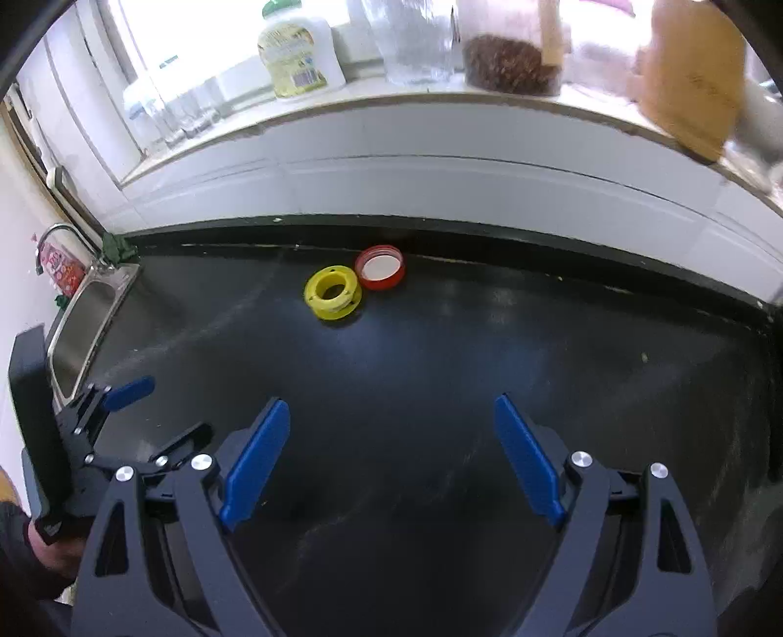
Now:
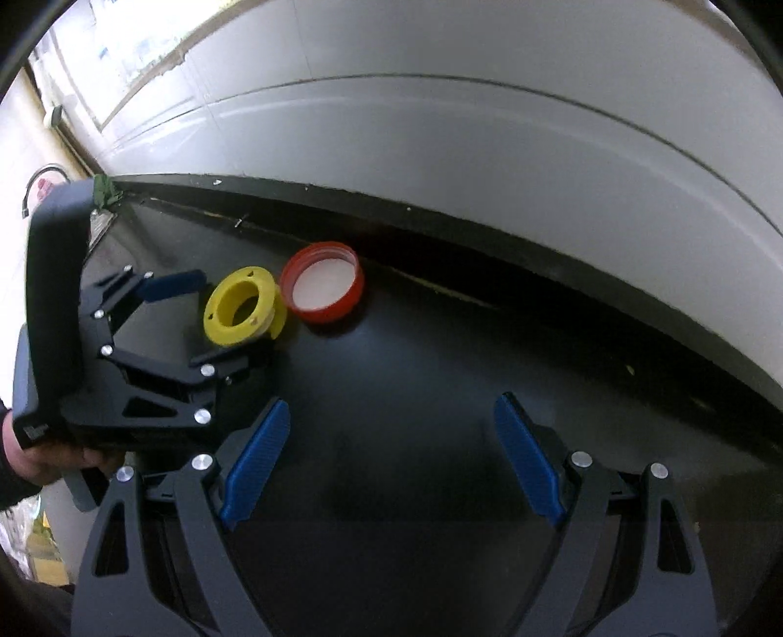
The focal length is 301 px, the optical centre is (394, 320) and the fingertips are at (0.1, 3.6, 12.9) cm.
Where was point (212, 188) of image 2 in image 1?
[273, 224]
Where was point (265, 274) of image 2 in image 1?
[344, 268]
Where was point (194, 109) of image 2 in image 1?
[262, 167]
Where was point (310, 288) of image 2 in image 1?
[374, 271]
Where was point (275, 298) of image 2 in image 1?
[357, 278]
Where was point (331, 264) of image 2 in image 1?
[382, 258]
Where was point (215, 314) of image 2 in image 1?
[314, 296]
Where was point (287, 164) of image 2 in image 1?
[342, 203]
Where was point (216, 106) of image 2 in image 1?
[288, 166]
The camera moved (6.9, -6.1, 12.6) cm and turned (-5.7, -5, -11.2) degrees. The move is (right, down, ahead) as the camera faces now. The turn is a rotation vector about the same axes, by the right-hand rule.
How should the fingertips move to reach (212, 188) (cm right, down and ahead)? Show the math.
Match in image 1: (273, 224)
Lens distortion: too large to triangulate
Depth: about 21.0 cm
Right of the camera: about -16.0 cm
Down from the camera: about -11.6 cm
Offset = (right, down, depth) - fingertips = (-16.0, -11.6, 21.0) - (0.1, 3.6, 12.9) = (-16.1, -15.2, 8.1) cm
Is that point where the fingertips would close? no
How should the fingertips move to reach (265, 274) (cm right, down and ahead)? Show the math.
Match in image 1: (344, 268)
Lens distortion: too large to triangulate
Depth: about 17.4 cm
Right of the camera: about -8.0 cm
Down from the camera: about -2.9 cm
Offset = (right, down, depth) - fingertips = (-8.0, -2.9, 17.4) - (0.1, 3.6, 12.9) = (-8.1, -6.5, 4.5) cm
Is that point where the fingertips would close? no
